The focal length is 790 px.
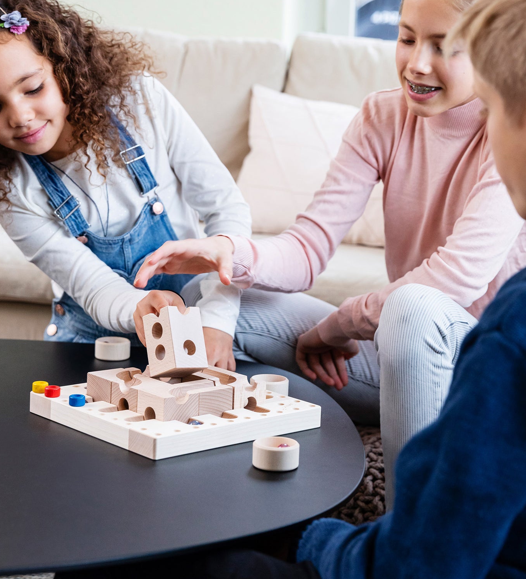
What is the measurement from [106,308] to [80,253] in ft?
0.46

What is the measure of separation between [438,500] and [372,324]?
65cm

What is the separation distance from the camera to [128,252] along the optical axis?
4.68 ft

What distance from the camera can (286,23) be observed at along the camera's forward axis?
263 centimetres

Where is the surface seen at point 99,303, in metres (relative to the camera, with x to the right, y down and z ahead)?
(-0.27, 0.02, 1.31)

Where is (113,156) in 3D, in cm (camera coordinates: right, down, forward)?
(-27, -24, 140)

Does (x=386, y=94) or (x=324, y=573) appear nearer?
(x=324, y=573)

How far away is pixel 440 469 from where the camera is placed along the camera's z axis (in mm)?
550

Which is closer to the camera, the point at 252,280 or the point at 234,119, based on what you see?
the point at 252,280

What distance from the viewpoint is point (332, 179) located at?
4.59 ft

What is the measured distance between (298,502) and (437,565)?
0.18 meters

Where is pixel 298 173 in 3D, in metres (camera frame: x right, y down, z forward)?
(0.09, -0.31, 2.09)

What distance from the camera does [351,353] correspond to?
1336 millimetres

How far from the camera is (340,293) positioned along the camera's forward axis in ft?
5.81

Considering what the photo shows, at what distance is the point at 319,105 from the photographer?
2188 millimetres

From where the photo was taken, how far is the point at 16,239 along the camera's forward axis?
142 cm

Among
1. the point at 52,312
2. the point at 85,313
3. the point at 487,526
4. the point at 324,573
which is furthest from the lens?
the point at 52,312

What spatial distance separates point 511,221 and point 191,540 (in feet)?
2.47

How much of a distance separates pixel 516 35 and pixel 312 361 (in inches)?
32.5

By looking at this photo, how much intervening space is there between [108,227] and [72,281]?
0.13 m

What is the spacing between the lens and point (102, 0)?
262cm

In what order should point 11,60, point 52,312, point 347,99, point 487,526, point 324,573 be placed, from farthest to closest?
point 347,99, point 52,312, point 11,60, point 324,573, point 487,526

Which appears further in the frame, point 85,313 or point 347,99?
point 347,99
